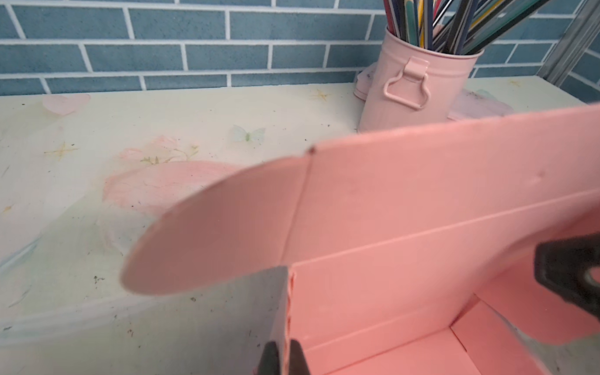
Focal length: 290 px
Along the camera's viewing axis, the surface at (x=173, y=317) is 20.0 centimetres out.
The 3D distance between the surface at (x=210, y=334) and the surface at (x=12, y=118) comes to 34.3 centimetres.
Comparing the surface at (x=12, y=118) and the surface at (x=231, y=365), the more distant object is the surface at (x=12, y=118).
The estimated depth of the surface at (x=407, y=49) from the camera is 28.7 centimetres.
